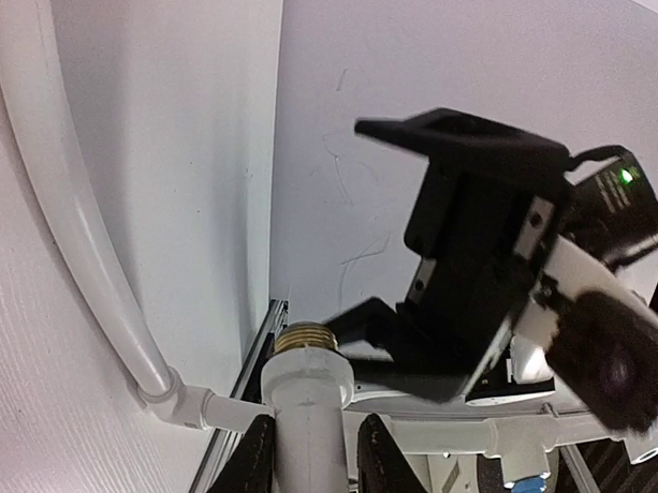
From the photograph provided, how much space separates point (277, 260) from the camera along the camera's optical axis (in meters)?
0.72

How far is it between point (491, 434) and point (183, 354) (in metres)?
0.28

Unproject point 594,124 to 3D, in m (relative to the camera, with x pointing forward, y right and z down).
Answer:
(0.578, 0.538, -0.243)

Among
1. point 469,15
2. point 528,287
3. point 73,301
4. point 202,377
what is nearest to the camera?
point 528,287

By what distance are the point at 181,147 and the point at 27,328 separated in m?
0.19

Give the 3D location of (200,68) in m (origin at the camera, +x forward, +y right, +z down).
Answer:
(0.278, -0.111, -0.155)

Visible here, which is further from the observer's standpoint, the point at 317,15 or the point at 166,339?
the point at 317,15

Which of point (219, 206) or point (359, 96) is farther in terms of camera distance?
point (359, 96)

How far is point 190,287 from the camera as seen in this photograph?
32.3 cm

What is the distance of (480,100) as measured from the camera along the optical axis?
589mm

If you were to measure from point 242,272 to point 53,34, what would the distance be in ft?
1.39

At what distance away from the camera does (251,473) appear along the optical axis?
0.06m

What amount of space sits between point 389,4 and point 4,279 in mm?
661

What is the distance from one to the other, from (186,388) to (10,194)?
7.28 inches

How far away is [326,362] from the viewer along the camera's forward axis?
3.92 inches

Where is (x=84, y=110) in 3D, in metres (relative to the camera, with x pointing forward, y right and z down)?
(0.150, -0.125, -0.069)

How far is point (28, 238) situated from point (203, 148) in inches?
8.43

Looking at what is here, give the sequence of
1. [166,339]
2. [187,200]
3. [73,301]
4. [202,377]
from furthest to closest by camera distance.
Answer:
[202,377] > [187,200] > [166,339] > [73,301]

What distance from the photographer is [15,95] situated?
9.1 centimetres

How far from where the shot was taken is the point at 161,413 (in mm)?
227

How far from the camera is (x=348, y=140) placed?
0.63 meters

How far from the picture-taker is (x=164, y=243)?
0.26m

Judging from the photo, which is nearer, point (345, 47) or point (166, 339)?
point (166, 339)
